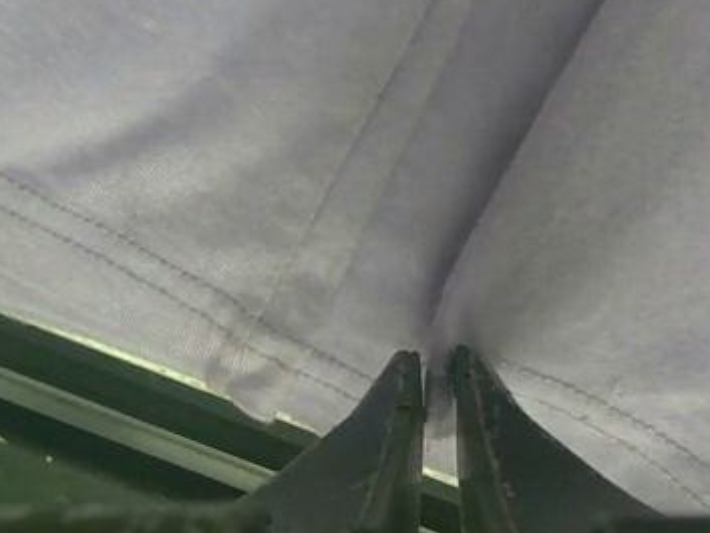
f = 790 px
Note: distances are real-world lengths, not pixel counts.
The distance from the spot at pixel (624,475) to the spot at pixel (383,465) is 3 inches.
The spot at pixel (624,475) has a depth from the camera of 6 inches.
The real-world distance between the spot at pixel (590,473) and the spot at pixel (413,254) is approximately 3 inches.
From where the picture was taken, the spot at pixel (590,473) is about 3 inches away.
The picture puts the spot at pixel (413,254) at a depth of 6 inches.
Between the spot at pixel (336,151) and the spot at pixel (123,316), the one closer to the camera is the spot at pixel (336,151).
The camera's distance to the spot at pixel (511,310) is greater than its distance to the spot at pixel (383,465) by 2 inches.
